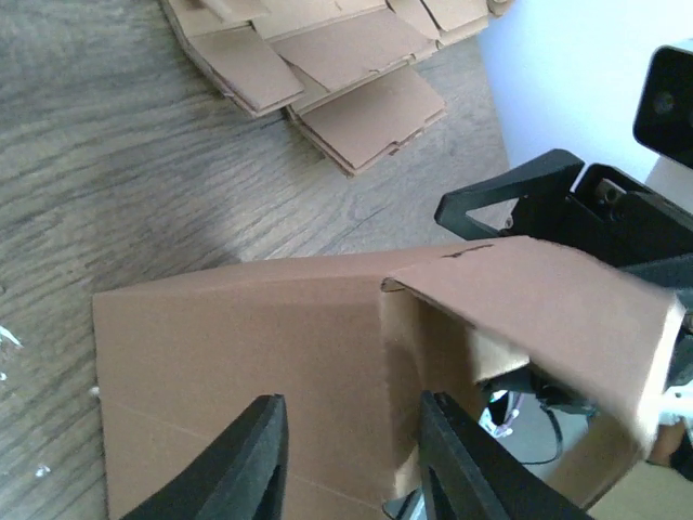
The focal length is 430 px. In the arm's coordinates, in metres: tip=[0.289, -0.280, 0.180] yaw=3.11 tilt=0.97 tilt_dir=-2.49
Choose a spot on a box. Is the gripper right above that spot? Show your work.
Box: pixel (348, 335)
Going straight down, the gripper lands at: (326, 412)
Error right in the picture ≈ 0.000 m
Error up in the picture ≈ 0.018 m
Picture right, in the arm's axes = (cos(yaw), sin(yaw)) = (cos(3.11), sin(3.11)) = (-1.000, 0.032)
Picture up, in the arm's axes = (-sin(yaw), cos(yaw)) = (-0.032, -1.000)
Move = error right · picture right + error up · picture up = 0.000 · (-1.000, 0.032) + 0.018 · (-0.032, -1.000) = (-0.001, -0.018) m
New position = tip + move = (0.289, -0.280) + (-0.001, -0.018) = (0.288, -0.298) m
Distance to move = √((-0.001)² + (-0.018)²) = 0.018 m
Lined up (within 0.02 m)? 0.018 < 0.02, so yes
